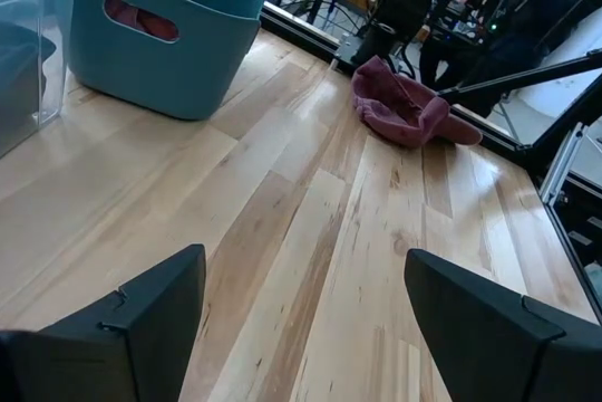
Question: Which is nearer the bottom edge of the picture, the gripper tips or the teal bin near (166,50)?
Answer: The gripper tips are closer to the bottom edge than the teal bin near (166,50).

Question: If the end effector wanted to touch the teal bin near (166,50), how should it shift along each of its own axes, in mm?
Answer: The move is 116 millimetres to the left, 75 millimetres up and 251 millimetres forward.

